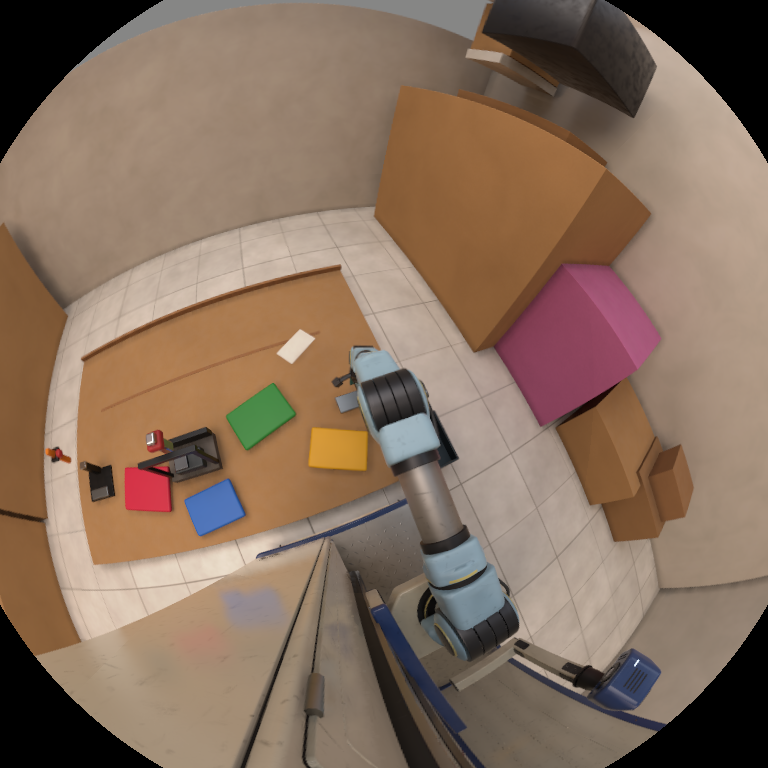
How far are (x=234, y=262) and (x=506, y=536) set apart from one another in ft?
6.70

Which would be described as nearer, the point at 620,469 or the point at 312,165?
the point at 620,469

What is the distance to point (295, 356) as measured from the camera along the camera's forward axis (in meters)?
1.07

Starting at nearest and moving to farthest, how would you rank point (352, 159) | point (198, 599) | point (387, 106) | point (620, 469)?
1. point (198, 599)
2. point (620, 469)
3. point (387, 106)
4. point (352, 159)

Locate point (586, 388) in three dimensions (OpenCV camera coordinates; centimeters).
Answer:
(83.9, 1.9, 88.6)

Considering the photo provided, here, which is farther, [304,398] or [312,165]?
[312,165]

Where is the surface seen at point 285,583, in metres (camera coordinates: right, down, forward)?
(-0.121, 0.245, 0.248)

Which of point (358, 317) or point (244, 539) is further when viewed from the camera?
point (358, 317)

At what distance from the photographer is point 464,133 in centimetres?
75.7

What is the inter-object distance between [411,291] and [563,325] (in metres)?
0.83

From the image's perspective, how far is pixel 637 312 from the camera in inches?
33.92

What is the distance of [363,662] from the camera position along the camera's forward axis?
0.16 m

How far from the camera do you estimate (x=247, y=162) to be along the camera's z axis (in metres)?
1.10

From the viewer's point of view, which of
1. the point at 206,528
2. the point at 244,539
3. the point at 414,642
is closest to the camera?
the point at 414,642

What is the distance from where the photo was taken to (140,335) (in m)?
0.97

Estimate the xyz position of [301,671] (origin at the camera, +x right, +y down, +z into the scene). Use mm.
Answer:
(-40, 141, 71)

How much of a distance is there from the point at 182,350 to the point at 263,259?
744 mm

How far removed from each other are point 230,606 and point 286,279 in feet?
4.45

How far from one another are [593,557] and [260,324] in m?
2.09

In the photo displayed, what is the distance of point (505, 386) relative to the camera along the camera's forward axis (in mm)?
1259

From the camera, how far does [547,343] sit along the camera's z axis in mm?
1022

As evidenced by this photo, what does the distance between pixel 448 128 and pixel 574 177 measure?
690 millimetres

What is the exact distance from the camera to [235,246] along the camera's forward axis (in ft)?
4.62
